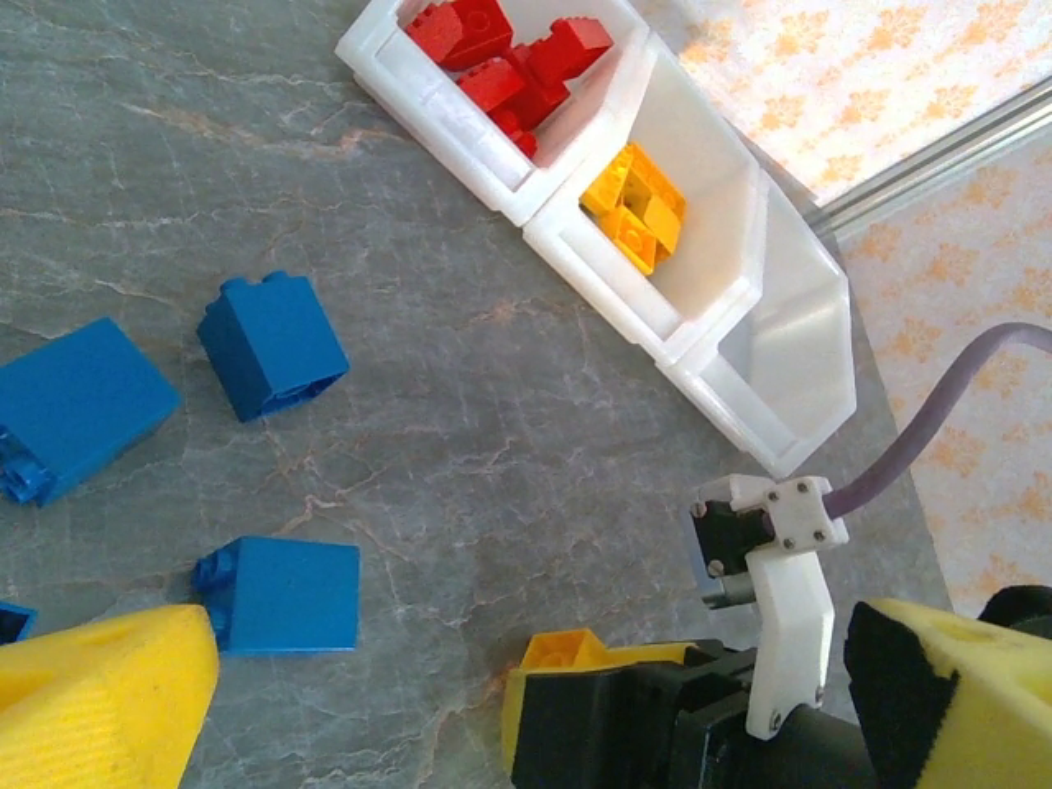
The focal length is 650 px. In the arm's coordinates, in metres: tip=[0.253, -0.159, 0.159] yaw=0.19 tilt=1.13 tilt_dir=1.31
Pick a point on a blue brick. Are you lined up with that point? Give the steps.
Blue brick: at (86, 395)
Where the gripper would land if it went straight down: (193, 691)
Offset right in the image ≈ -0.053 m
Offset up in the image ≈ 0.068 m
Image right, in the arm's axes = (cos(yaw), sin(yaw)) = (cos(0.19), sin(0.19)) = (0.982, 0.189)
Image up, in the arm's axes = (-sin(yaw), cos(yaw)) = (-0.189, 0.982)
Move = offset right * image right + offset up * image up = -0.053 * (0.982, 0.189) + 0.068 * (-0.189, 0.982) = (-0.065, 0.057) m
Goal = tip + move = (0.253, -0.159) + (-0.065, 0.057) = (0.188, -0.102) m
Distance to move = sqrt((-0.065)^2 + 0.057^2) = 0.086 m
Lined up (within 0.02 m)? 0.086 >= 0.02, so no
